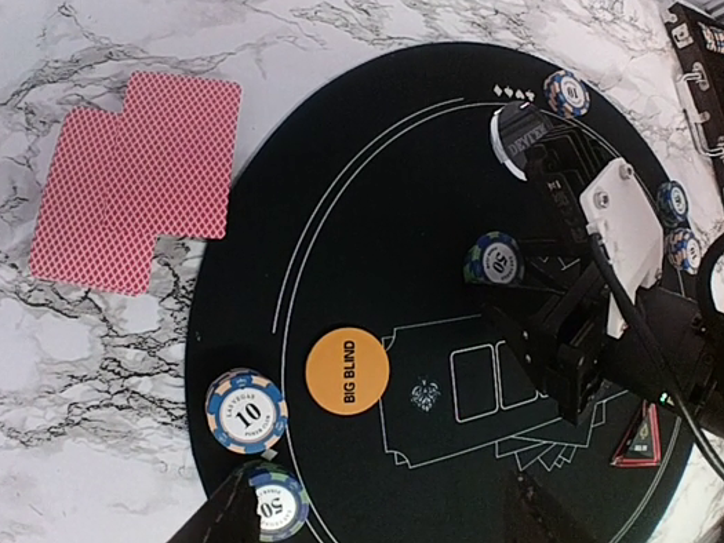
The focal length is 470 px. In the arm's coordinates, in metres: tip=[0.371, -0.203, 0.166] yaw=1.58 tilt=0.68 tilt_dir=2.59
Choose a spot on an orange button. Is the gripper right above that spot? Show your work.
Orange button: at (346, 365)
Spot straight below the gripper: (270, 402)
Offset right in the image ~ 0.046 m
Offset up in the image ~ 0.015 m
Image right, in the arm's axes = (cos(yaw), sin(yaw)) = (cos(1.58), sin(1.58)) = (-0.009, 1.000)
Image up, in the arm's axes = (-sin(yaw), cos(yaw)) = (-1.000, -0.009)
Move = offset right * image right + offset up * image up = 0.046 * (-0.009, 1.000) + 0.015 * (-1.000, -0.009) = (-0.015, 0.046) m
Target = tip + move = (0.371, -0.203) + (-0.015, 0.046) = (0.356, -0.157) m
Distance to move = sqrt((-0.015)**2 + 0.046**2) = 0.048 m
Lined up (within 0.02 m)? 0.048 >= 0.02, so no
